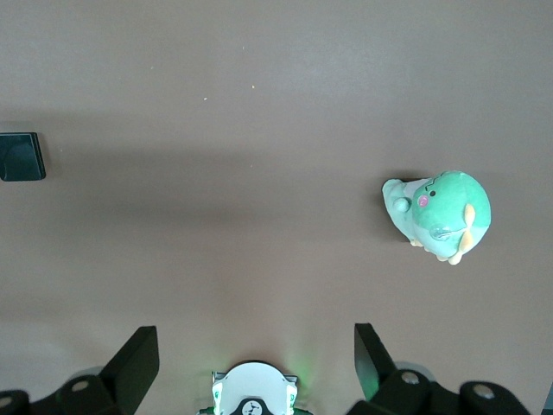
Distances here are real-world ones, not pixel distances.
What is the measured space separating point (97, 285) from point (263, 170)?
413mm

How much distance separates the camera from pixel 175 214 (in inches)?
24.69

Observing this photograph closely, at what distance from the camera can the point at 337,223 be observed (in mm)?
635

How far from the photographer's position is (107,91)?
21.96 inches

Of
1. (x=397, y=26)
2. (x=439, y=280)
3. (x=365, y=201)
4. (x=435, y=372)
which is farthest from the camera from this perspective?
(x=435, y=372)

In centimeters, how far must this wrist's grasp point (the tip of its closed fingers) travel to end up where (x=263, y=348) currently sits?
61.0

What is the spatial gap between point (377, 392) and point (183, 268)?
23.80 inches

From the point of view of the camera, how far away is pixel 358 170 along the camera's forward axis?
1.983 ft

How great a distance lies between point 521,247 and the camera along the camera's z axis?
0.653 meters

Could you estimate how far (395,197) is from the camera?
55.3 centimetres

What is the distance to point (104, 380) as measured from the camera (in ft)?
0.366

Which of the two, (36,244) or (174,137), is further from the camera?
(36,244)

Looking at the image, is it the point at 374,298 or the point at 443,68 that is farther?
the point at 374,298

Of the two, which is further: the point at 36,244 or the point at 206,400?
the point at 206,400

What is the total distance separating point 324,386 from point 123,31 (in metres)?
0.805

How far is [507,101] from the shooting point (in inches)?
22.35

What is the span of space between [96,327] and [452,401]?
77.0 cm

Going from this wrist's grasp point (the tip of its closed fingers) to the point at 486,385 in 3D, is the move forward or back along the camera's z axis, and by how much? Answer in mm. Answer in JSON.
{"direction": "back", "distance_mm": 69}

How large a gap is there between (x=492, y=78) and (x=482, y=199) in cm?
24.9

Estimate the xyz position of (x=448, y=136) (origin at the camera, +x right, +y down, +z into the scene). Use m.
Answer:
(0.299, -0.128, 0.586)

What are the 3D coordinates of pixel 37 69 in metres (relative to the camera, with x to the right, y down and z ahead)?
(-0.397, -0.230, 0.546)

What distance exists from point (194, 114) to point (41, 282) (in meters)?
0.466

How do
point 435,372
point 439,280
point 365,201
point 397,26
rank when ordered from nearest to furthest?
1. point 397,26
2. point 365,201
3. point 439,280
4. point 435,372

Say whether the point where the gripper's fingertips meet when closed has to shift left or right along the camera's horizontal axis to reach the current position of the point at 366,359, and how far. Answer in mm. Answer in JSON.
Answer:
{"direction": "right", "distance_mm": 45}

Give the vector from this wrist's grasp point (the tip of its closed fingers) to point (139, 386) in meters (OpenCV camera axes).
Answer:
(-0.044, 0.010, -0.034)

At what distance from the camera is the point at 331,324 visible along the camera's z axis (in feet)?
2.314

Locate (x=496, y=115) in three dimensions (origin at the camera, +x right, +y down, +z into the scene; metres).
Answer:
(0.378, -0.162, 0.575)
